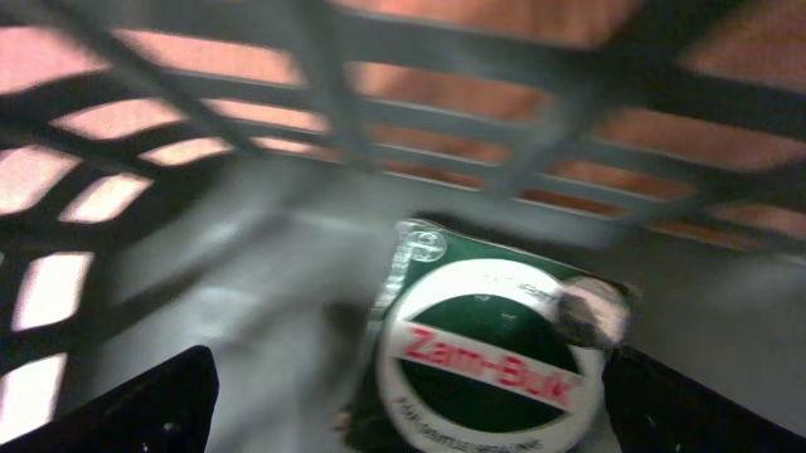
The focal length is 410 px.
Q1. How far ahead of the fingertips is the green packet, measured along the gripper's pointing direction, in inches?
A1. 0.5 inches from the fingertips.

Q2. Do we move right or left to line up with the green packet?
A2. It's right for the green packet.

